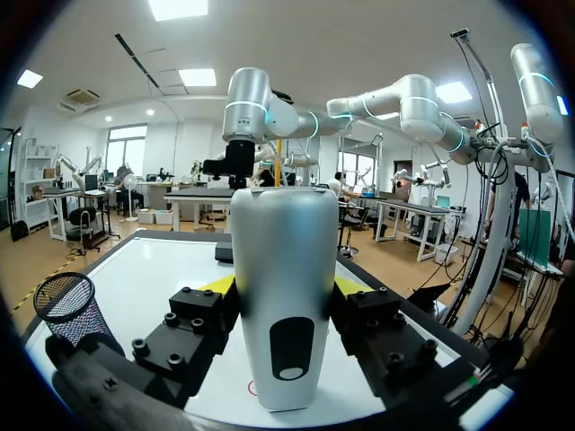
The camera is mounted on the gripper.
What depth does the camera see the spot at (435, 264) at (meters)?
2.080 m from the camera.
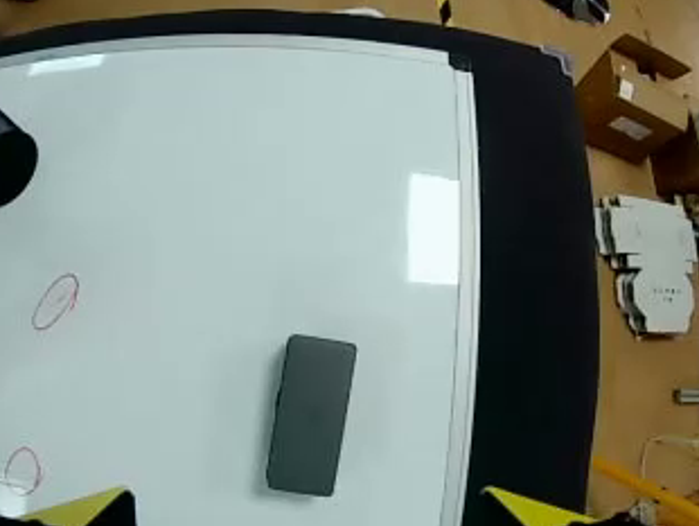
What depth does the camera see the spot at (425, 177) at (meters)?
0.404 m from the camera.
